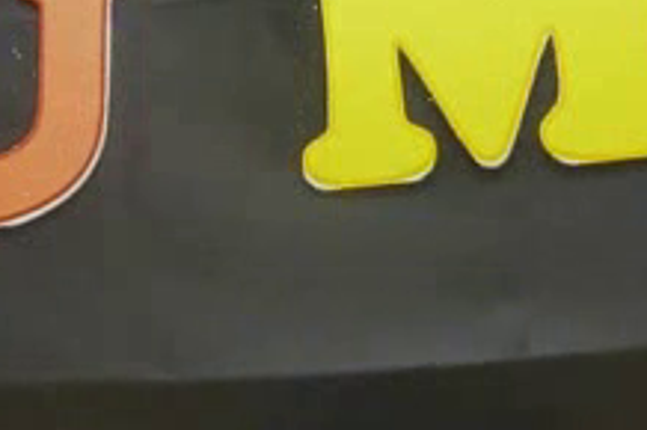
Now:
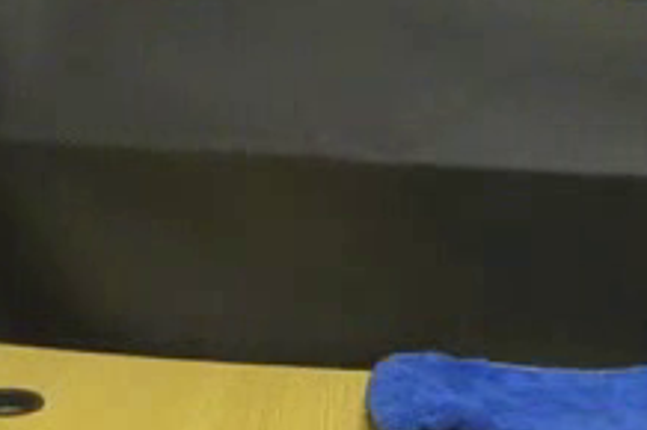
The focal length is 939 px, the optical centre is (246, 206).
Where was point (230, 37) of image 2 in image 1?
[32, 276]
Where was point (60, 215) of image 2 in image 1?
out of view
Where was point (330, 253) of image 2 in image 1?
out of view
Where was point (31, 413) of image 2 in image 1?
out of view
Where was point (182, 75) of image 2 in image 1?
out of view
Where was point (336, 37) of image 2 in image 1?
[121, 262]
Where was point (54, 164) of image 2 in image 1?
out of view
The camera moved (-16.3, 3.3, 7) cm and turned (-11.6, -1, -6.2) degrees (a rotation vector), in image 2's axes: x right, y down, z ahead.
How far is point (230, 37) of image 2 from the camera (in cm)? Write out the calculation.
Match in image 1: (32, 276)
Lens distortion: too large to triangulate
Depth by eye ≈ 75.6 cm
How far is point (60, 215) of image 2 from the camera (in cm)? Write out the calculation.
Match in image 1: out of view, so can't triangulate
Depth by eye ≈ 78.8 cm
